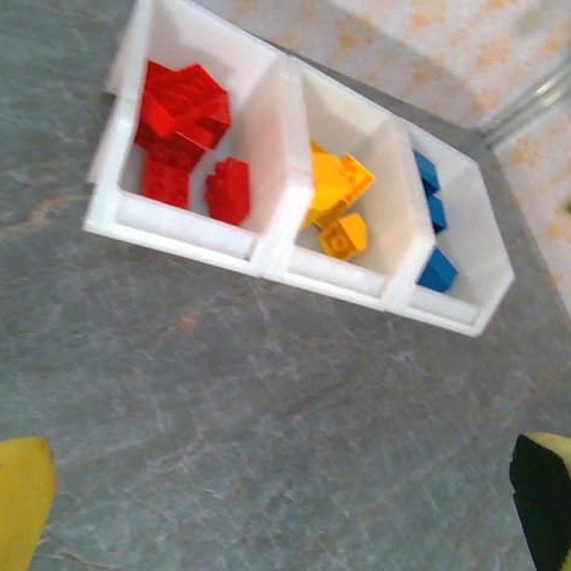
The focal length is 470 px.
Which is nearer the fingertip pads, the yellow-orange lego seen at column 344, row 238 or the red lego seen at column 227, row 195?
The red lego
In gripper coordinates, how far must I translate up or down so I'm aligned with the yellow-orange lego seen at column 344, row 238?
Down: 64 mm
